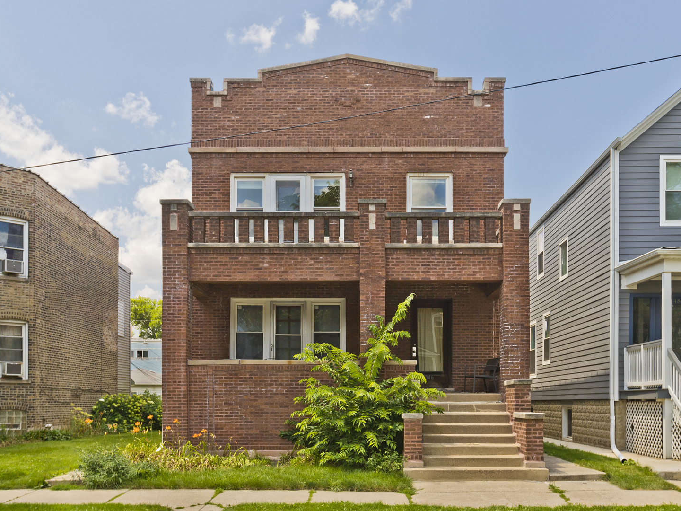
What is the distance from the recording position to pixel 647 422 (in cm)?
1265

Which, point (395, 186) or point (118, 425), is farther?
point (118, 425)

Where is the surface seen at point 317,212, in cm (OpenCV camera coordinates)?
(-46, -84, 1256)

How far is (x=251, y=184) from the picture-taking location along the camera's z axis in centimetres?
1489

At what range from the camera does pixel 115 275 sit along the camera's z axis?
25.2 meters

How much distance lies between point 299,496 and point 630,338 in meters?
8.34

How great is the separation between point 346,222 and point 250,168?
3268 mm

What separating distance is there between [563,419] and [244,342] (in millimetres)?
9042

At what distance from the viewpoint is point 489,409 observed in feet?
39.4

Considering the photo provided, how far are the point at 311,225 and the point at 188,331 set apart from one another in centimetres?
316

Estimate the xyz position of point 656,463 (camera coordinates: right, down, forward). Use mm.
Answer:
(5569, 3661, 11336)

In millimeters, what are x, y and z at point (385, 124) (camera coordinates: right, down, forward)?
(1042, -3030, 14872)

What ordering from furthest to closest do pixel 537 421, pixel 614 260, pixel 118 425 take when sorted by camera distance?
pixel 118 425, pixel 614 260, pixel 537 421

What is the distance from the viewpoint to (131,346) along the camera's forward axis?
152 ft

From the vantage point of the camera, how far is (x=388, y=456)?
10506mm

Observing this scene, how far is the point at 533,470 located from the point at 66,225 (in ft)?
53.5

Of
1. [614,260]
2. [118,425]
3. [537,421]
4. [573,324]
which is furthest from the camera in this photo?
[118,425]

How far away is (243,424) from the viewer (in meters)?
12.1

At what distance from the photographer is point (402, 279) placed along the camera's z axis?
12.5 m

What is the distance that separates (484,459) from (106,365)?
17.4m

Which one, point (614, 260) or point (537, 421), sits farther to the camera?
point (614, 260)

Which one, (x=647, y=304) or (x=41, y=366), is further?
(x=41, y=366)

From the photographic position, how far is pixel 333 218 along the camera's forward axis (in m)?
12.8
